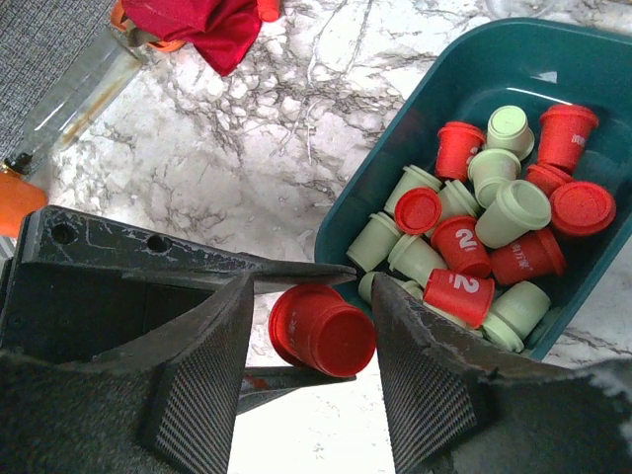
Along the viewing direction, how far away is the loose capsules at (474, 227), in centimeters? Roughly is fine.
28cm
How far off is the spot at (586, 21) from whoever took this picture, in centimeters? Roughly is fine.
32cm
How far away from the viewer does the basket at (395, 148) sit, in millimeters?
301mm
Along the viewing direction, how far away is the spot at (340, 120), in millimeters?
393mm
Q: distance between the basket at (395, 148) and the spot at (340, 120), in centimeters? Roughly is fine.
11cm
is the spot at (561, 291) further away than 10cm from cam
yep
